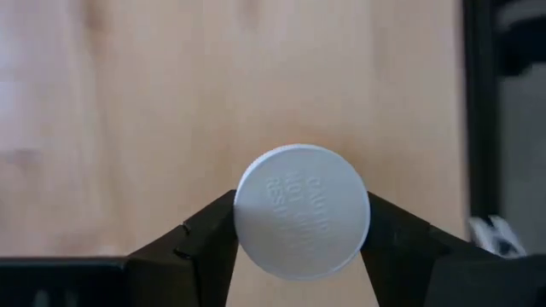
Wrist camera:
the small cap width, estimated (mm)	43
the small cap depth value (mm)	87
